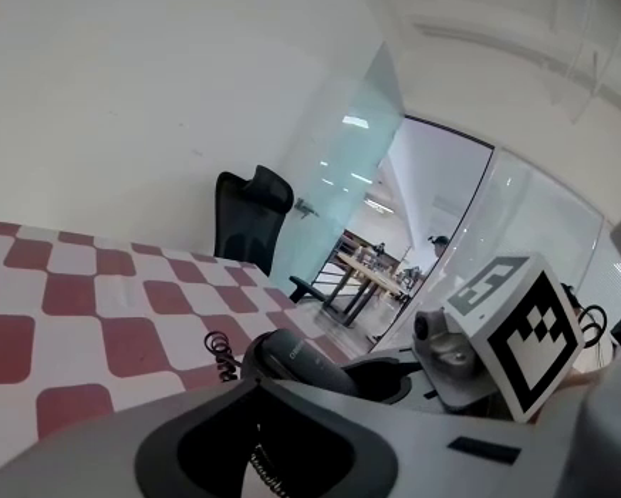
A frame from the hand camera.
<question>Please report the distance between the lens and the spot at <319, 161>. I need it in inches. Tell me briefly.</question>
<answer>Roughly 55.6 in.</answer>
<question>What is the distance between the camera and the spot at <145, 93>? I need it in inches. Tell me briefly.</question>
<answer>Close to 22.2 in.</answer>
<question>Going by depth from the camera, is the spot at <61, 244> the nearer one relative to the spot at <138, 198>? Return a boolean.</question>
<answer>True</answer>
<question>Could you work out the distance between the spot at <346, 209> and the spot at <191, 214>? I need it in inches. Tell me briefly.</question>
<answer>I get 54.8 in.</answer>
